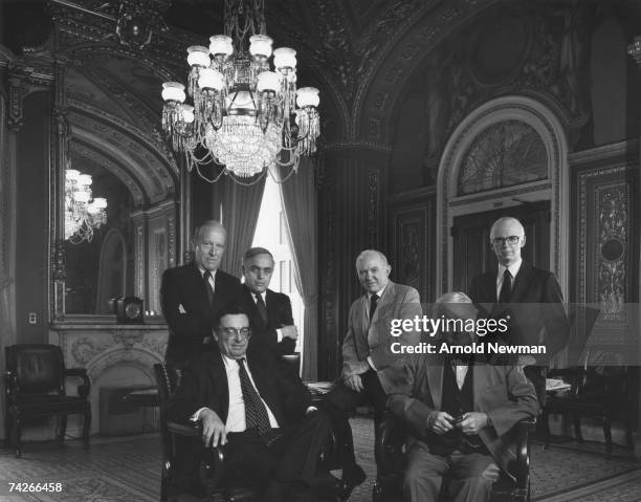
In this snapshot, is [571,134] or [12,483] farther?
[571,134]

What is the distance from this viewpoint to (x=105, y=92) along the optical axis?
8211 mm

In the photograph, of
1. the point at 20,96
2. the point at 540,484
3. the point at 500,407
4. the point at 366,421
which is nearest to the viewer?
the point at 500,407

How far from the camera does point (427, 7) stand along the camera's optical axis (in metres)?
7.77

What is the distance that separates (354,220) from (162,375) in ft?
17.8

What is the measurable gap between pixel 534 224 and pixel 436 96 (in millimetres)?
2321

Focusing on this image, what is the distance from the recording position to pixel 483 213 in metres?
7.79

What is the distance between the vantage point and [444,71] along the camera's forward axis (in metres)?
8.41

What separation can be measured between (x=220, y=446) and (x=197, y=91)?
3.85m

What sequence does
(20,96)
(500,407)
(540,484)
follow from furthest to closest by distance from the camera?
(20,96) > (540,484) > (500,407)

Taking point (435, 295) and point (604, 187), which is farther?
point (435, 295)

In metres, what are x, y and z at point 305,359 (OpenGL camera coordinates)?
(-0.21, -1.48, -8.80)

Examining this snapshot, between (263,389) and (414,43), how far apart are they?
6.13 metres

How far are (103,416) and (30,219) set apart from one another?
7.11ft

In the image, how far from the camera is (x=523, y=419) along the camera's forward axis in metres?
3.07

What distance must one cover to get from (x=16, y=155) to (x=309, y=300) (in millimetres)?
4073

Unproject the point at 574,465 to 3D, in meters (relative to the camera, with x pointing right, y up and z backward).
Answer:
(2.10, -1.78, -5.36)

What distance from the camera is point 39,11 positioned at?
6625 mm

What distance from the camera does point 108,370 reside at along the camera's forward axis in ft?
22.9

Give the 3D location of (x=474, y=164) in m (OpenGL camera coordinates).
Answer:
(1.90, 1.07, -7.96)

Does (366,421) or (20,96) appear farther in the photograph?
(366,421)

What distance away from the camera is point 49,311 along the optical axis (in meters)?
6.61

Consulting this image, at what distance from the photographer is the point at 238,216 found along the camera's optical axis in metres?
8.27
